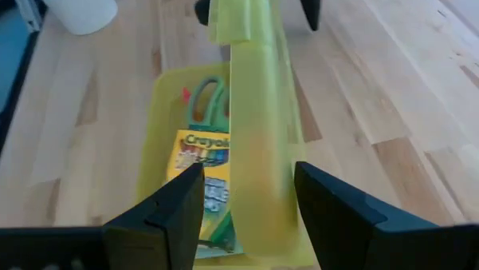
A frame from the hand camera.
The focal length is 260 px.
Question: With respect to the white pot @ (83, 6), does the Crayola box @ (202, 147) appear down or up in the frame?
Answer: Down

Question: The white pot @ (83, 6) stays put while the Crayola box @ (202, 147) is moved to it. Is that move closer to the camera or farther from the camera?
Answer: Farther

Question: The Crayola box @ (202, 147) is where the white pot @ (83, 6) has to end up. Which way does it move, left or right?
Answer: Right

